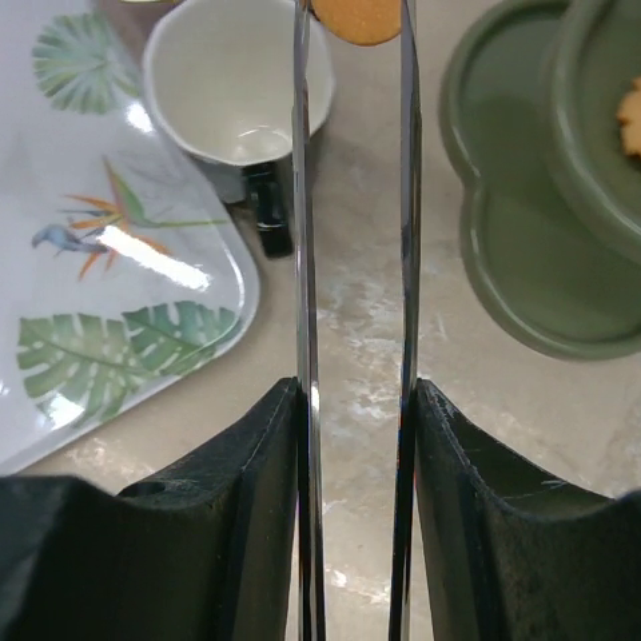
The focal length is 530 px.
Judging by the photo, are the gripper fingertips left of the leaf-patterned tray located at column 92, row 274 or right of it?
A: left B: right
B
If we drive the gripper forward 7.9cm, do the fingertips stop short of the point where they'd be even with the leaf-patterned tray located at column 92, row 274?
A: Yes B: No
A
